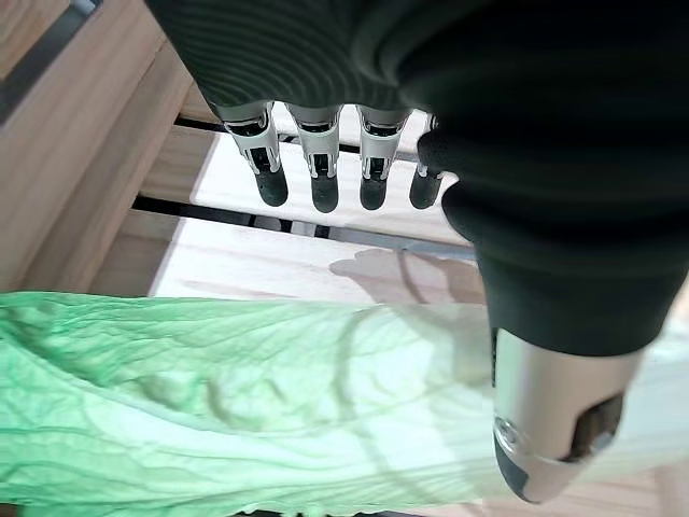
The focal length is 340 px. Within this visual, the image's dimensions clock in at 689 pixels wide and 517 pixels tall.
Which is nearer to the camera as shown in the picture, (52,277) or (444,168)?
(444,168)

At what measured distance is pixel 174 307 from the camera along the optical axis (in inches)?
7.41

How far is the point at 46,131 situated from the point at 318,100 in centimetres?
17.9

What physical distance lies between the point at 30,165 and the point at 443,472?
0.252 m

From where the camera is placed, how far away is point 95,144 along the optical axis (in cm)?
20.5

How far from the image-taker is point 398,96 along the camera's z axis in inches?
2.82

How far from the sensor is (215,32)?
0.066 metres

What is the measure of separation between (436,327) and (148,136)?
0.237 meters

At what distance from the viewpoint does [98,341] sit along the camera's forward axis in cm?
16.7

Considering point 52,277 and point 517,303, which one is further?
point 52,277

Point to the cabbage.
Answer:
(216, 400)

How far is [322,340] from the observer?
17.7 cm

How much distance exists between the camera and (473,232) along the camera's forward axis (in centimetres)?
6.7

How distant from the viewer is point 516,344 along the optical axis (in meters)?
0.080

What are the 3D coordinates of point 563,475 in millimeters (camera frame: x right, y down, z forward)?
(58, 54, 92)

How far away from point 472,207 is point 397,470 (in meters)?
0.138

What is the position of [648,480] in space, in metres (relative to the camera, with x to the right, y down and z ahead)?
(0.157, 0.107, 0.177)
